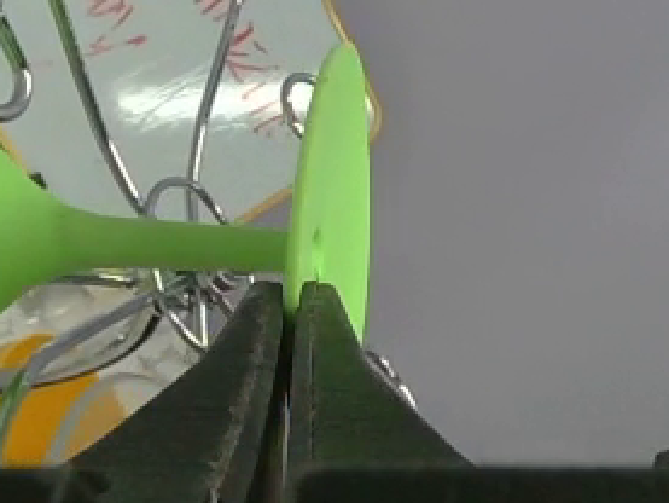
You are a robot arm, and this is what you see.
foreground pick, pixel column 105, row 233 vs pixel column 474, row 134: Pixel column 105, row 233
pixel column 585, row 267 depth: 32 inches
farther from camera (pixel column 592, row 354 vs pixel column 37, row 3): Pixel column 592, row 354
